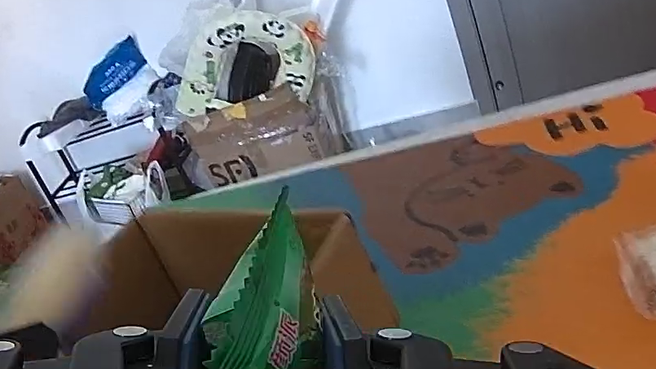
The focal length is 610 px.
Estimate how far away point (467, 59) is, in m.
1.894
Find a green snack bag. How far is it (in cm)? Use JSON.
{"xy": [260, 327], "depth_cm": 11.8}
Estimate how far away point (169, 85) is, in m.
1.847
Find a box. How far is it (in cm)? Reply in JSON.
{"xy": [269, 133], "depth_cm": 181.1}
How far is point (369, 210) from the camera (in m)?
0.480
